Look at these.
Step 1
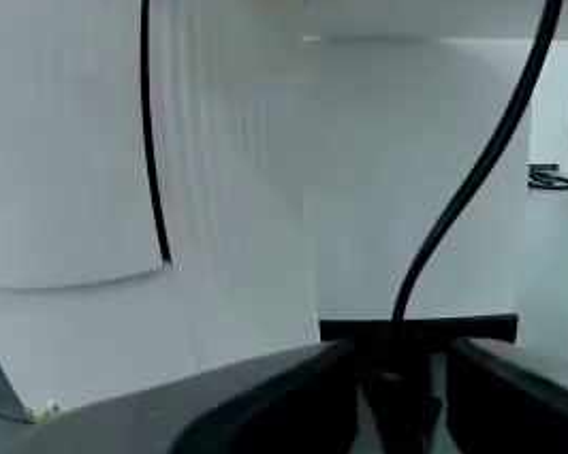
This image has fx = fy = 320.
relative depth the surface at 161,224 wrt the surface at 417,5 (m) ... -0.13
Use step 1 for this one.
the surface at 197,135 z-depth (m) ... 0.22
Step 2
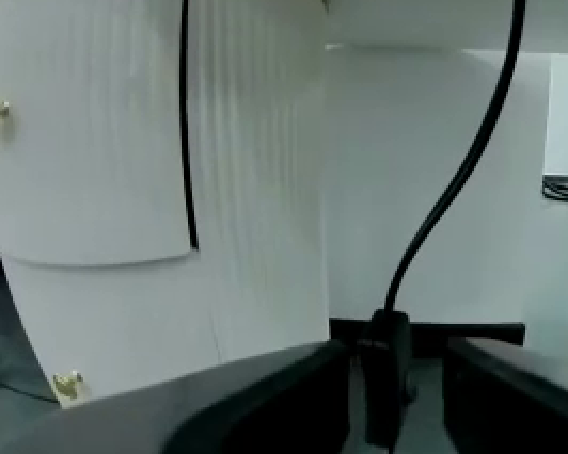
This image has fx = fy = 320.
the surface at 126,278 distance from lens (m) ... 0.24
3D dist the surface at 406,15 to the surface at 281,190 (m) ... 0.32
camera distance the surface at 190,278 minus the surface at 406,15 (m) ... -0.12
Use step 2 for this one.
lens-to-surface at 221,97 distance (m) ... 0.23
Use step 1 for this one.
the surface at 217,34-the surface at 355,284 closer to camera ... surface at 217,34
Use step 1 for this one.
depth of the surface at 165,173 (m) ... 0.21
